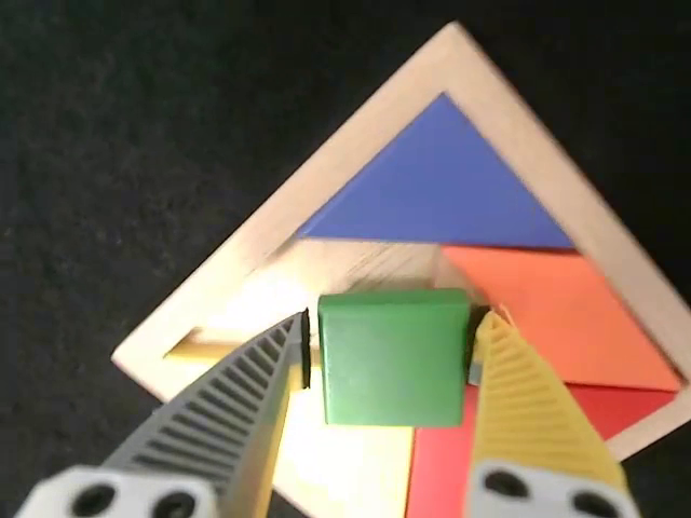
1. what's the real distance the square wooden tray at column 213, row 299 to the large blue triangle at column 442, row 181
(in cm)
Approx. 6.4 centimetres
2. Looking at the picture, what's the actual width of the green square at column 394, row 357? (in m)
Approx. 0.034 metres
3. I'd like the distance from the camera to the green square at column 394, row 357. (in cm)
Approx. 11.9 centimetres
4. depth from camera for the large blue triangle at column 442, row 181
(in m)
Approx. 0.112 metres
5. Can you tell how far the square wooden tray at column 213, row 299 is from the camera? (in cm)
Approx. 12.7 centimetres
